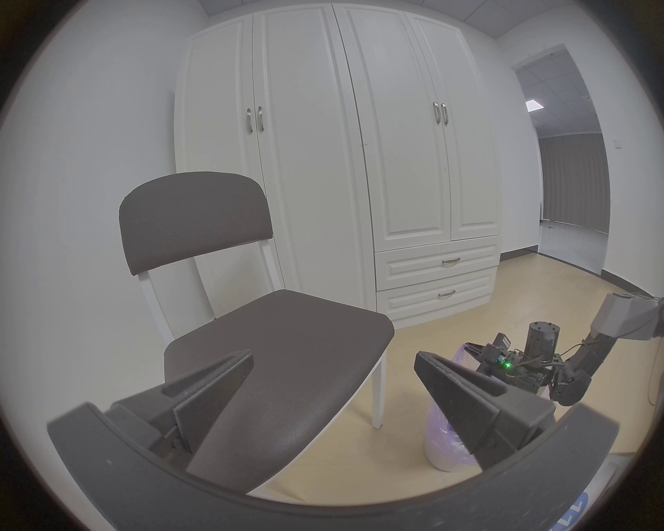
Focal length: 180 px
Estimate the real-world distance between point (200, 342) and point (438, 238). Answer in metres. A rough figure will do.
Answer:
0.93 m
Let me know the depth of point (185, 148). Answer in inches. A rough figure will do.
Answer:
21 in
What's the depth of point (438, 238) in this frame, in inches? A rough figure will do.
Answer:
30 in
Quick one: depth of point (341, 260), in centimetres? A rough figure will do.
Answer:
75 cm
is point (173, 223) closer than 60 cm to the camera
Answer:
yep
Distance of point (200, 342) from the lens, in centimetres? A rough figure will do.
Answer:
30 cm
